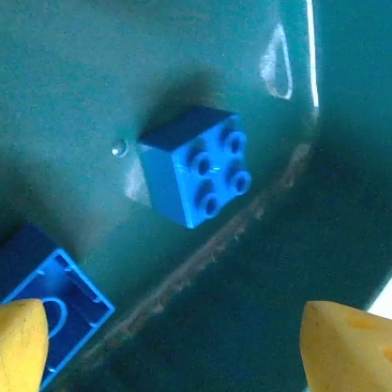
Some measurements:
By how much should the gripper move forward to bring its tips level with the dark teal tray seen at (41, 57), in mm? roughly 50 mm
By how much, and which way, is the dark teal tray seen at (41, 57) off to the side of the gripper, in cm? left: 3.7 cm
